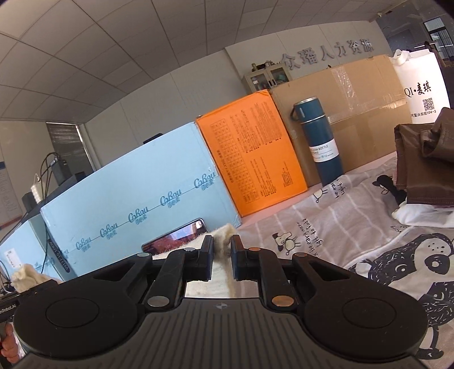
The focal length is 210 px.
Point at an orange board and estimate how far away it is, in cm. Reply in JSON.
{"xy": [245, 133], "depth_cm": 51.1}
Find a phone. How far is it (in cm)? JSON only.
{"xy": [183, 235], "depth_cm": 47.0}
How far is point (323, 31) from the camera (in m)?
3.272
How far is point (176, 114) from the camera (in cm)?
374.8
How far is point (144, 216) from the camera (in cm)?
46.3
